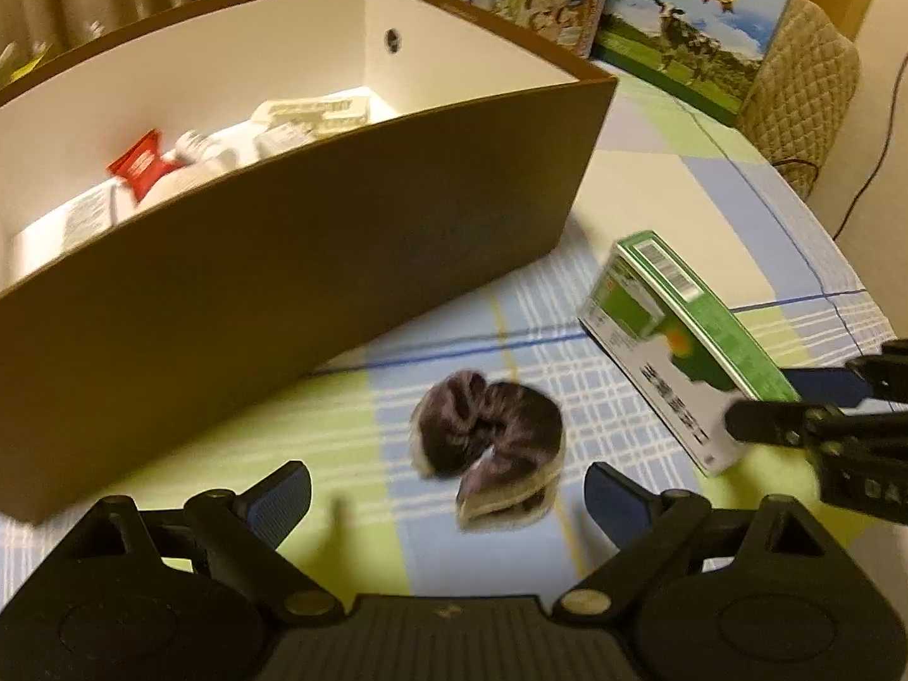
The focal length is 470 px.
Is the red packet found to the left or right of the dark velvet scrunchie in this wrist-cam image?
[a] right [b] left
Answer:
[b] left
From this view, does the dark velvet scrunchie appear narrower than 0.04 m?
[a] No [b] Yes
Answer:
[a] No
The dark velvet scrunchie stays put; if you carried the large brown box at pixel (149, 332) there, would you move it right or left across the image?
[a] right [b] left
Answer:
[a] right
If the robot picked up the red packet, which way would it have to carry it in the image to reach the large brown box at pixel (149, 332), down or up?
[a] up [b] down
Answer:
[b] down
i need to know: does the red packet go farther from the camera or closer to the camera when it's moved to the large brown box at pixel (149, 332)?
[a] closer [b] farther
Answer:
[a] closer
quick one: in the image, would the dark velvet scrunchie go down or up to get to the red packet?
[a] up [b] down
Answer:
[a] up
